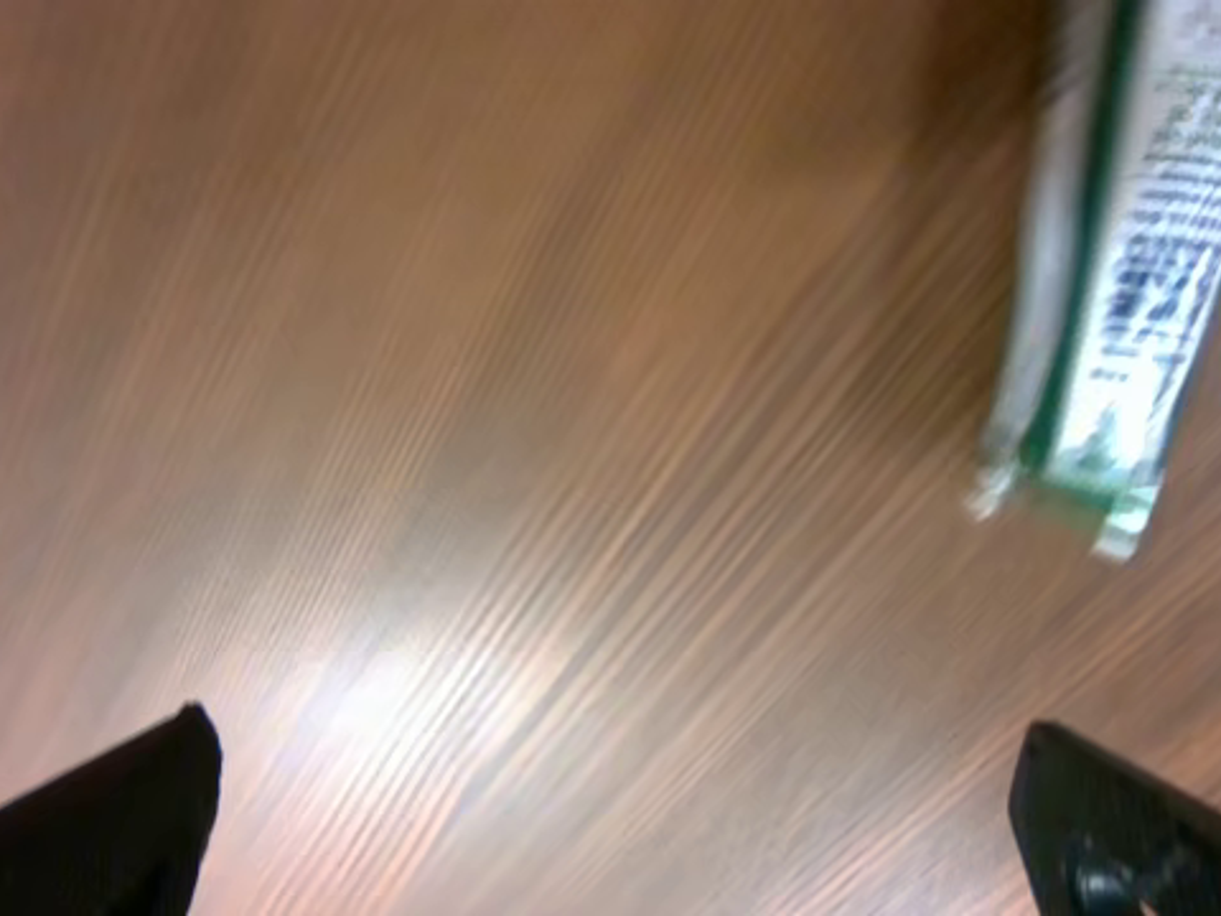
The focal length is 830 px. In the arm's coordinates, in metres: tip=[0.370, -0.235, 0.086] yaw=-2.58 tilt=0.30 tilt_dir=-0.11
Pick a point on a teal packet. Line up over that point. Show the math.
Teal packet: pixel (1179, 72)
Where the gripper would land: (714, 516)
Offset right in the picture ≈ 0.065 m
Offset up in the picture ≈ 0.081 m
Picture right, in the arm's axes = (cos(yaw), sin(yaw)) = (cos(-2.58), sin(-2.58)) = (-0.846, -0.533)
Picture up, in the arm's axes = (-sin(yaw), cos(yaw)) = (0.533, -0.846)
Move = offset right * picture right + offset up * picture up = 0.065 * (-0.846, -0.533) + 0.081 * (0.533, -0.846) = (-0.012, -0.103) m
New position = tip + move = (0.370, -0.235) + (-0.012, -0.103) = (0.358, -0.338) m
Distance to move = sqrt((-0.012)^2 + (-0.103)^2) = 0.104 m
Lined up to begin with (within 0.02 m)? 0.104 >= 0.02, so no
